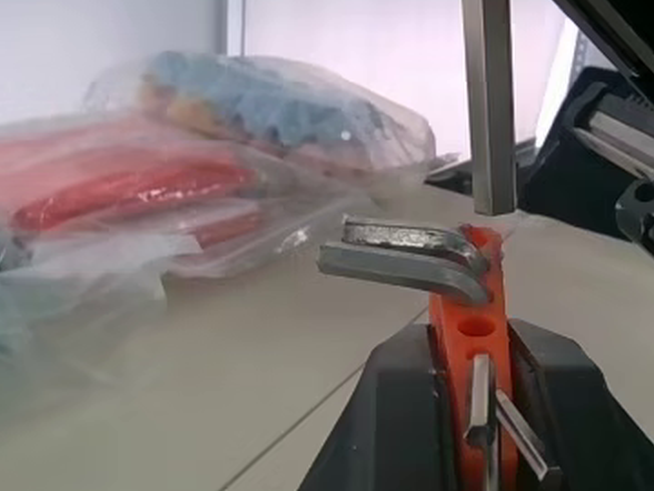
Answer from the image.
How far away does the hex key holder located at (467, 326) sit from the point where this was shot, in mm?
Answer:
83 mm
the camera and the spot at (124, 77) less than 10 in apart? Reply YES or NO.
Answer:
NO
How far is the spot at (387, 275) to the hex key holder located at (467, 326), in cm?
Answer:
1.1 cm
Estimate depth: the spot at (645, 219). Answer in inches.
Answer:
4.3 in
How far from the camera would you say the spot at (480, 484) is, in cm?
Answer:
6.9 cm
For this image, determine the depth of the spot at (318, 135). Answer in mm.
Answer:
645 mm
